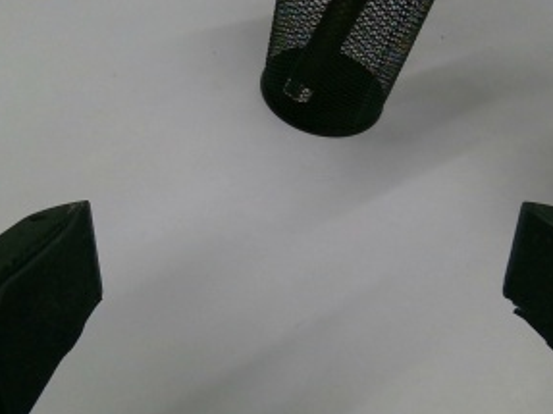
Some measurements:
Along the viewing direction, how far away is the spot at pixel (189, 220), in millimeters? Roughly 211 mm.
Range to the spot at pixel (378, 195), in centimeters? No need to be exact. Roughly 24 cm.
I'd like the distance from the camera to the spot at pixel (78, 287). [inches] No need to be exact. Roughly 3 in.
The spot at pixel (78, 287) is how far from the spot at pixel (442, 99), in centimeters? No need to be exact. Roughly 29 cm.
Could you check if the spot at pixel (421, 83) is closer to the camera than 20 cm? No.
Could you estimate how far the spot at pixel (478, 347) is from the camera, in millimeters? Roughly 196 mm.
